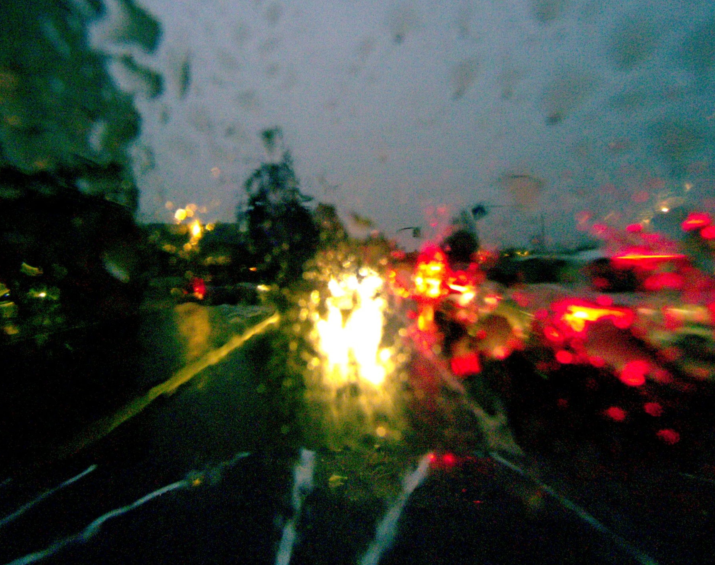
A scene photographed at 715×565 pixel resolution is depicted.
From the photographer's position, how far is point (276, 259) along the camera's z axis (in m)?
31.5

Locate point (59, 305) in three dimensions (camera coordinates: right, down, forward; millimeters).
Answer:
(-8867, 707, 9619)

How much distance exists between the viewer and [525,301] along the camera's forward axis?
5.26 meters

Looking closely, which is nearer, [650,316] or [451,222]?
[650,316]

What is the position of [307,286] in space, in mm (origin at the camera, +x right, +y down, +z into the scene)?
(-4588, 372, 30862)

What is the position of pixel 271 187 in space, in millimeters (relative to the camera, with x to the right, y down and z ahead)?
(-7853, -8420, 31109)

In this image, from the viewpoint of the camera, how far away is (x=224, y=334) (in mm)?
8343

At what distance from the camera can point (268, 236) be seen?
3115 centimetres

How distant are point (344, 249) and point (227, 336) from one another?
156ft

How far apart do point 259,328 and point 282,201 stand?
24839 millimetres

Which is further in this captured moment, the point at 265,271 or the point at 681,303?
the point at 265,271

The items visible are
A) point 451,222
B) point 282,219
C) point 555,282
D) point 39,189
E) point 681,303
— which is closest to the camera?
point 681,303

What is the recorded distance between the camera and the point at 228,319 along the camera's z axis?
10.8m

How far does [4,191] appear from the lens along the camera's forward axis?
5811mm

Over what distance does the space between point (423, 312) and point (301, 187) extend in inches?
876

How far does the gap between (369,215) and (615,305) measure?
38648 mm

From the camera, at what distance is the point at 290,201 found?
106 feet

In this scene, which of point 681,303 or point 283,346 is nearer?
point 681,303

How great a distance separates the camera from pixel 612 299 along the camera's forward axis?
14.3 ft

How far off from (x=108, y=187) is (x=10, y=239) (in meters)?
3.29

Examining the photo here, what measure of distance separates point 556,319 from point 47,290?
17.0 metres

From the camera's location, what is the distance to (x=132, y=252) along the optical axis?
10.9 meters

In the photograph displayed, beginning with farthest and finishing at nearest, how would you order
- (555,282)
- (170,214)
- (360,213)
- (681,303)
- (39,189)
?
1. (360,213)
2. (170,214)
3. (39,189)
4. (555,282)
5. (681,303)
